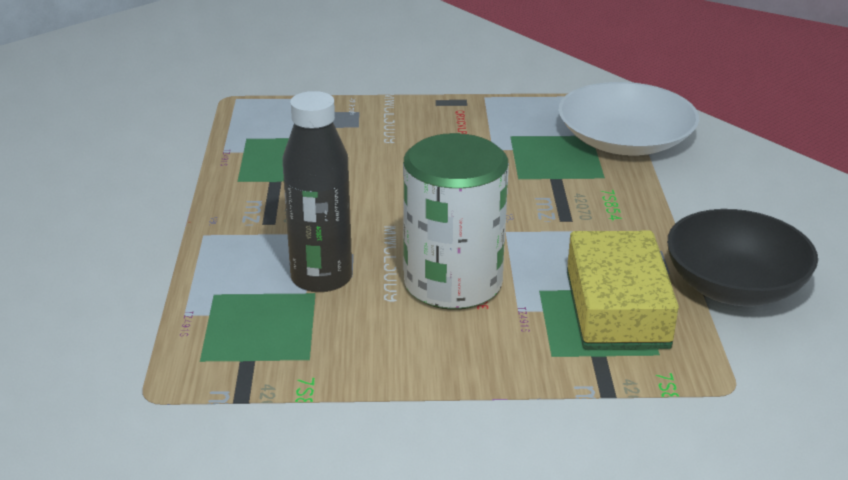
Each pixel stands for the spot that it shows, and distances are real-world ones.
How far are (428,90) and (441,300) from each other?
36.5cm

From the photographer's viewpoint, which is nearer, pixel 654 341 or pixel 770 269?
pixel 654 341

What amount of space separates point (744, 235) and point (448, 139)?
0.821 feet

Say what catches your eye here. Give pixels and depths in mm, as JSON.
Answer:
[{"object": "can", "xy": [454, 220], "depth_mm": 799}, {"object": "bowl", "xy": [741, 256], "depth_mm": 896}]

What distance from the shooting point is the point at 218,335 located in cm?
82.0

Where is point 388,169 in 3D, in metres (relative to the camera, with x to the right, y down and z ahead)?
(-0.031, -0.062, 1.017)

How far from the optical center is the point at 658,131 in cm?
106.9

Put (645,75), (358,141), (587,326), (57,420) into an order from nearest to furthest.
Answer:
1. (57,420)
2. (587,326)
3. (358,141)
4. (645,75)

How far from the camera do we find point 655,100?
1091 mm

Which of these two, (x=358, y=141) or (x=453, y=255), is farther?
(x=358, y=141)

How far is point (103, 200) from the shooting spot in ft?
3.191

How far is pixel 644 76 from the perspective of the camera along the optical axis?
310.0 cm

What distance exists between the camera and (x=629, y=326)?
79.6 cm

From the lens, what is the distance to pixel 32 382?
778mm

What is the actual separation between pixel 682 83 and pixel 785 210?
217.0 centimetres

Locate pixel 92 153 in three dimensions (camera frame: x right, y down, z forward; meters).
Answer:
(-0.296, -0.077, 1.040)

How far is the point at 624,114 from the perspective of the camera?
109.4 cm

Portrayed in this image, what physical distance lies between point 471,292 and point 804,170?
366 mm
